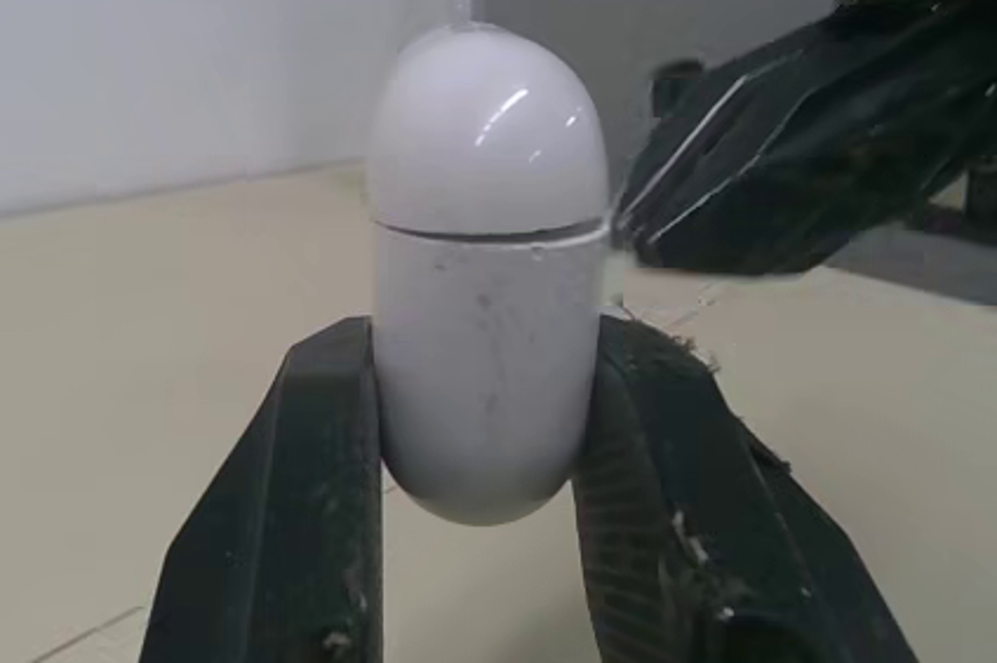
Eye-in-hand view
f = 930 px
[request] For the case, is its width over 0.32 inches? (yes/no)
[reply] Yes.
[request] At what distance from the camera does the case appear in inches?
[reply] 3.0 inches.
[request] I need the length of the case. Use inches.
[reply] 1.8 inches.
